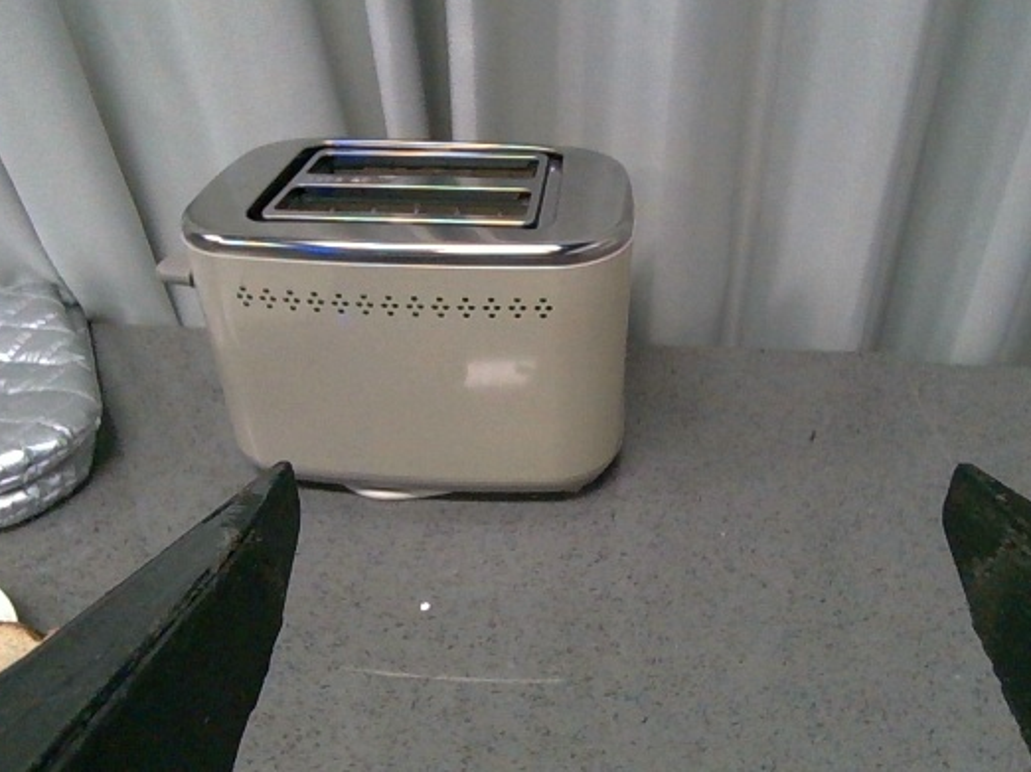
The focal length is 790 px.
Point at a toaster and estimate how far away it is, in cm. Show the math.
Location: (413, 299)
Edges: (206, 318), (627, 318)
Size in pixels = 627 − 206 = 421 px
Actual size ≈ 23.5 cm
Distance = focal length × actual size ÷ size in pixels = 790 × 23.5 ÷ 421 = 44.1 cm
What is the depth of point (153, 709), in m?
0.07
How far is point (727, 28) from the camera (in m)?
0.54
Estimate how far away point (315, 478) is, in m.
0.49
